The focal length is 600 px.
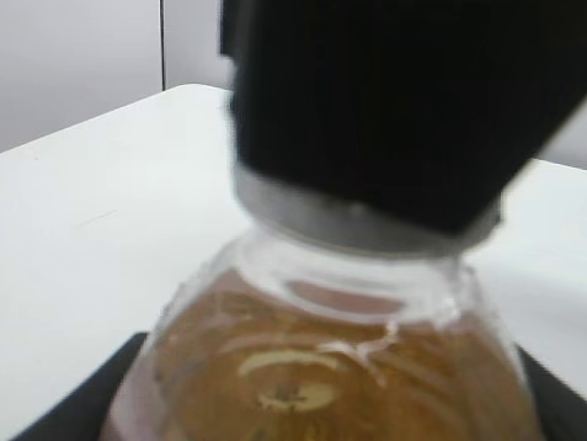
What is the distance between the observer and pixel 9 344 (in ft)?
0.896

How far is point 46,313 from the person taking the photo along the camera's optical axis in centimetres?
29.3

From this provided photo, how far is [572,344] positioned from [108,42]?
494 millimetres

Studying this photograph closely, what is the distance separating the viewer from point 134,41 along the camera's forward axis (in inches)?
24.45

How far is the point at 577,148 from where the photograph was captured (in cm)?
52.7

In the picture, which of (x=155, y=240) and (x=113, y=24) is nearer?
(x=155, y=240)

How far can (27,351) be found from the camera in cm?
27.0

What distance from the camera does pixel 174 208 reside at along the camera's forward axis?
15.42 inches

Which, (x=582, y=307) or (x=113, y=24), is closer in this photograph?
(x=582, y=307)

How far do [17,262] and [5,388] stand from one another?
0.093 meters

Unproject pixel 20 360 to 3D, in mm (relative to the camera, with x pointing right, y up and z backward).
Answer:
(-117, -60, -266)

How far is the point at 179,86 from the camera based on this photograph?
2.007 feet

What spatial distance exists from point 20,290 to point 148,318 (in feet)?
0.224

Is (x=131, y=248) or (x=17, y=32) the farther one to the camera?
(x=17, y=32)

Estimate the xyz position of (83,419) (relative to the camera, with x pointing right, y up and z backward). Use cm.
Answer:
(-2.6, -2.5, -7.8)

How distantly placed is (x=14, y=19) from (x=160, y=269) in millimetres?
308

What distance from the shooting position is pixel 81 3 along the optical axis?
55.6cm
